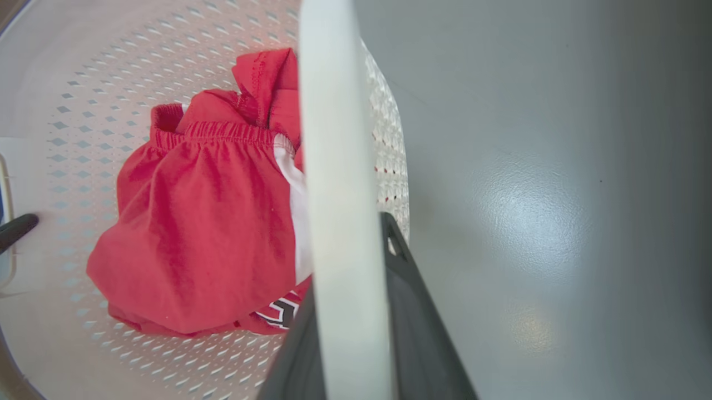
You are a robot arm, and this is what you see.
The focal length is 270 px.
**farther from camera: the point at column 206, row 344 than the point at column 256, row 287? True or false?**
true

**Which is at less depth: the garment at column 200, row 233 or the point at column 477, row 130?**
the garment at column 200, row 233

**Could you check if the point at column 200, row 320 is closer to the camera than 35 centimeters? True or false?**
true

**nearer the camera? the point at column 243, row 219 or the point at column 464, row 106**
the point at column 243, row 219

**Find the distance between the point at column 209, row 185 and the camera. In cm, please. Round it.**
15 centimeters

